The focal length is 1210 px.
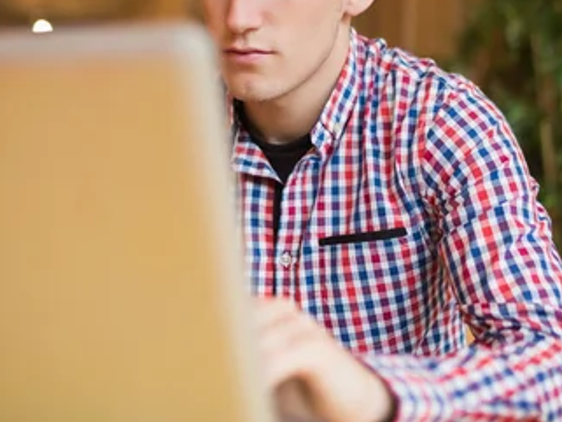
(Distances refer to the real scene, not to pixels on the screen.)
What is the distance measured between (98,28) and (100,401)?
23 centimetres

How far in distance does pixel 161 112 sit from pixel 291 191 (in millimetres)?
1036

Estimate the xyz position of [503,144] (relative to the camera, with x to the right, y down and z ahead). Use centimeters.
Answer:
(27, -8, 146)

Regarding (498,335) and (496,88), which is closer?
(498,335)

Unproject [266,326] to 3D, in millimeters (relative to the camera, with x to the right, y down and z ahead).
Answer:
(-10, 80, 844)

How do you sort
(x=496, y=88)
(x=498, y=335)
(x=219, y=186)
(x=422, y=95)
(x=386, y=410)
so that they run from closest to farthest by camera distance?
(x=219, y=186) < (x=386, y=410) < (x=498, y=335) < (x=422, y=95) < (x=496, y=88)

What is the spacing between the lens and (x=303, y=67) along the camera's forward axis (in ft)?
5.45

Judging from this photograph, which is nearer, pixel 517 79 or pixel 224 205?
pixel 224 205

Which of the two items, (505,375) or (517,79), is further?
(517,79)

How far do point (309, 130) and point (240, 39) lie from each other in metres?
0.19

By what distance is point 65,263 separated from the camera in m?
0.70

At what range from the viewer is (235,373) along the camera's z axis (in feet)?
2.17

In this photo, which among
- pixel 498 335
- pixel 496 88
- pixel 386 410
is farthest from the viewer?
pixel 496 88

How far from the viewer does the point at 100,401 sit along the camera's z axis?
0.72 metres

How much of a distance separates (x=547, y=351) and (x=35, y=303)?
550 millimetres

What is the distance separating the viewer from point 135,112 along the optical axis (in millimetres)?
632

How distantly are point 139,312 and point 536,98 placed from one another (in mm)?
3772

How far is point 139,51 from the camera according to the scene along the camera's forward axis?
24.3 inches

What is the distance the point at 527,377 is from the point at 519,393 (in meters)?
0.02

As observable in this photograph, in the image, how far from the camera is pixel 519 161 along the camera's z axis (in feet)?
4.70

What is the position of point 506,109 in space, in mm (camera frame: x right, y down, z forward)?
(769, -346, 4107)

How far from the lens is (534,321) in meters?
1.19

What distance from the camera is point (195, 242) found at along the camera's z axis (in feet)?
2.11
